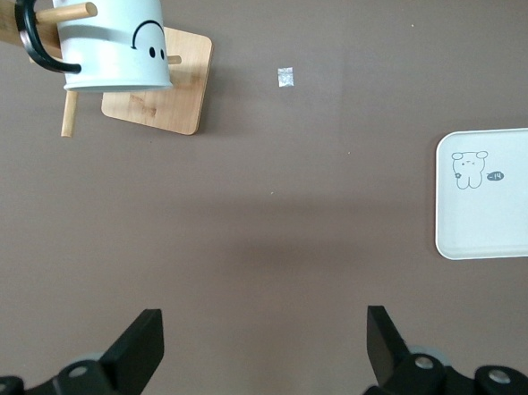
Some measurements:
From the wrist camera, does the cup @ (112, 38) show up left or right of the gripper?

Left

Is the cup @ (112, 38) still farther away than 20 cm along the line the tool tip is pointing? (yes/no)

No

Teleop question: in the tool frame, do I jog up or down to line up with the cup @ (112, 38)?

Up

